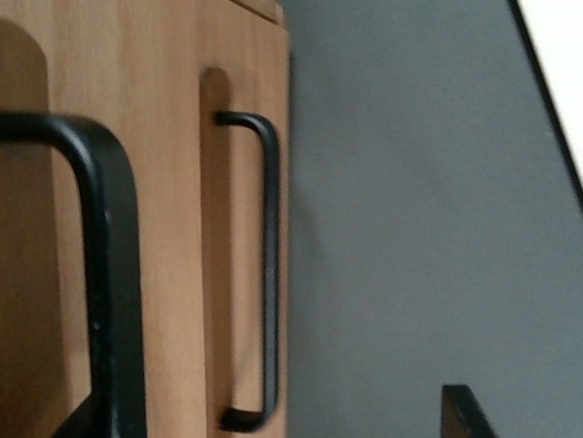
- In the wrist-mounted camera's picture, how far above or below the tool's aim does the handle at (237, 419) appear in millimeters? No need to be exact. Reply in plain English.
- Viewed through the wrist-mounted camera, the handle at (237, 419) is displaced vertically from the gripper's boresight by 75 mm down.
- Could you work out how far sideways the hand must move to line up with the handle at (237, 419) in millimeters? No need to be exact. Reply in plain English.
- In the left-right direction, the handle at (237, 419) is displaced from the claw by 31 mm left.
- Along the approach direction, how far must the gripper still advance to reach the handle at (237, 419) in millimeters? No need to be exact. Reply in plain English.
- In the pointing direction, the distance still to close between the jaws and the handle at (237, 419) is 122 mm.
